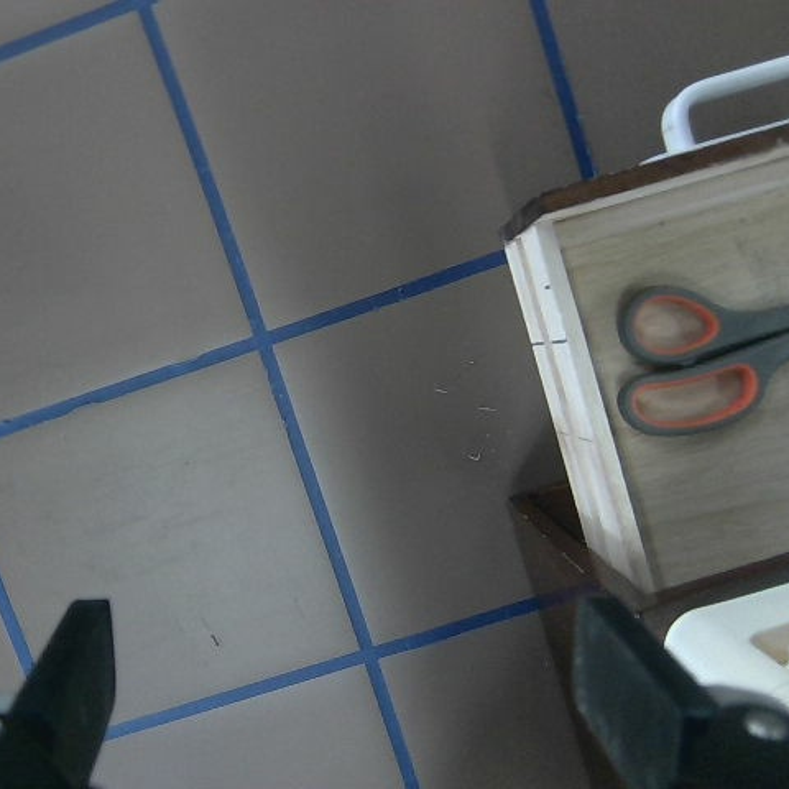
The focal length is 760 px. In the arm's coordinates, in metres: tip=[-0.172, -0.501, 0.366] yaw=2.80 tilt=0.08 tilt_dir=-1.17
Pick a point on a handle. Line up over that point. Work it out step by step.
Handle: at (709, 395)
Going straight down, the gripper lands at: (326, 452)
Error right in the picture ≈ 0.196 m
Error up in the picture ≈ 0.045 m
Picture right, in the arm's axes = (cos(yaw), sin(yaw)) = (cos(2.80), sin(2.80)) = (-0.942, 0.335)
Picture up, in the arm's axes = (-sin(yaw), cos(yaw)) = (-0.335, -0.942)
Move = error right × picture right + error up × picture up = 0.196 × (-0.942, 0.335) + 0.045 × (-0.335, -0.942) = (-0.200, 0.023) m
Goal = tip + move = (-0.172, -0.501) + (-0.200, 0.023) = (-0.372, -0.478) m
Distance to move = √((-0.200)² + 0.023²) = 0.201 m
Lined up before the move (within 0.02 m)? 0.201 ≥ 0.02, so no
